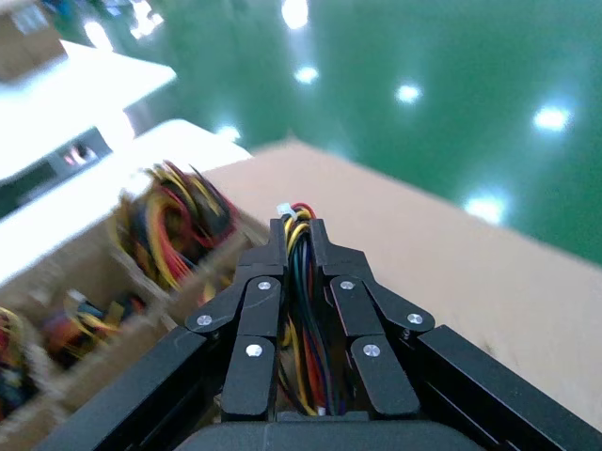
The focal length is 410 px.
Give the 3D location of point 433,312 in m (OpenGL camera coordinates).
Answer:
(0.069, -0.046, -0.220)

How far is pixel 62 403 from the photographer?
0.224 meters

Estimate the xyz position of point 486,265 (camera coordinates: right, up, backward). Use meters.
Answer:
(0.107, -0.023, -0.246)

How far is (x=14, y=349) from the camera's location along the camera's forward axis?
24.7cm

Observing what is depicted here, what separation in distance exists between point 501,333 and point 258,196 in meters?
0.191

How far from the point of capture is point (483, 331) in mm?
209

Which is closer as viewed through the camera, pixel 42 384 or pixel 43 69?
pixel 42 384

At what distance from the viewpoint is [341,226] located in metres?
0.286

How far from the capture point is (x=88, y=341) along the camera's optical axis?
25.8 centimetres

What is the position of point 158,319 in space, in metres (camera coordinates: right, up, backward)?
(-0.091, -0.060, -0.254)

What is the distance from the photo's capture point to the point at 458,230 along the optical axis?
10.74 inches

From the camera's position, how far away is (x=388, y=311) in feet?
0.349

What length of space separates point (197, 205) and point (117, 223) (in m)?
0.067

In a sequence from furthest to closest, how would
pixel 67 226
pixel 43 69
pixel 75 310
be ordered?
pixel 43 69, pixel 67 226, pixel 75 310

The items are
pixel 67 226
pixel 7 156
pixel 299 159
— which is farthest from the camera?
pixel 7 156

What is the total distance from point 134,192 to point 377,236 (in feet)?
0.605

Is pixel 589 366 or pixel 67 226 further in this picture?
pixel 67 226

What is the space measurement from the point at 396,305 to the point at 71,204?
0.876 metres

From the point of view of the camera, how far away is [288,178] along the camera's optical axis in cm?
34.5

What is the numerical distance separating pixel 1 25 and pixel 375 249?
171.2 centimetres

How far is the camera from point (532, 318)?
213mm

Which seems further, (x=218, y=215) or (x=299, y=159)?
(x=299, y=159)
